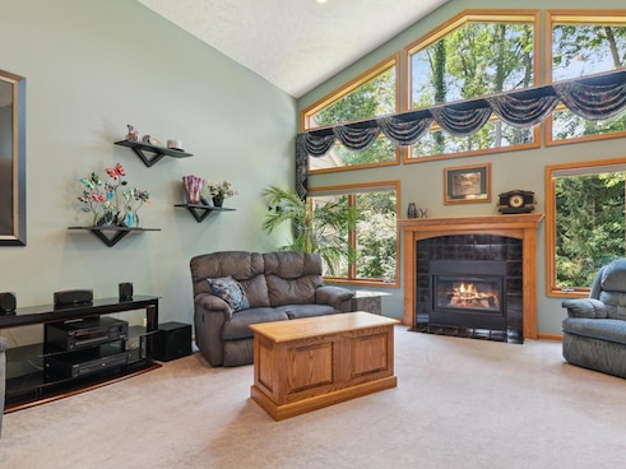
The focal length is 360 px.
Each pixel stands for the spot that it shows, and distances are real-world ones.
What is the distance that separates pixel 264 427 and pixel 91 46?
149 inches

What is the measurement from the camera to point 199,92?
4708 millimetres

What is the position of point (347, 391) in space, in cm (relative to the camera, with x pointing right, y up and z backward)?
(27, -118, -270)

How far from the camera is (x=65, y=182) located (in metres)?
3.56

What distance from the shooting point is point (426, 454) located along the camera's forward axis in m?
1.96

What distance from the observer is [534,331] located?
4.27 m

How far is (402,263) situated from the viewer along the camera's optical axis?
5.30 meters

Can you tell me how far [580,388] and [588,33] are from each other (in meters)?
4.06

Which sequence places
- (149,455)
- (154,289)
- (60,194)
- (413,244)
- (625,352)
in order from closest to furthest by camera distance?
1. (149,455)
2. (625,352)
3. (60,194)
4. (154,289)
5. (413,244)

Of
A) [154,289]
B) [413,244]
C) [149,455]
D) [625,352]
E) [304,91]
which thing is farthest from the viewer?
[304,91]

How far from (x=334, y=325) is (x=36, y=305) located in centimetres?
256

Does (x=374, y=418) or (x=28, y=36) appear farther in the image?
(x=28, y=36)

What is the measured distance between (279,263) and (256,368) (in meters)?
1.94

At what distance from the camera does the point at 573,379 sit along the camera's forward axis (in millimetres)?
2945

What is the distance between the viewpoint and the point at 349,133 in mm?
5476

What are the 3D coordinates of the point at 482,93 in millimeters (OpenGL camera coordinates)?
(2286, 1887, -4724)

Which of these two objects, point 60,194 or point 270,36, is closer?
point 60,194

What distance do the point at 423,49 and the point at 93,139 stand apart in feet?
14.4

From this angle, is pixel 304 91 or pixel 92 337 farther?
pixel 304 91

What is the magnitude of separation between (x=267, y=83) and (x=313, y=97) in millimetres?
833

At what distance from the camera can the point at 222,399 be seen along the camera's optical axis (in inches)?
110

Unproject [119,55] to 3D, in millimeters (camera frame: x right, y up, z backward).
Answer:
(-1950, 1823, -3958)

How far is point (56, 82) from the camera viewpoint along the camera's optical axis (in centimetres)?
351
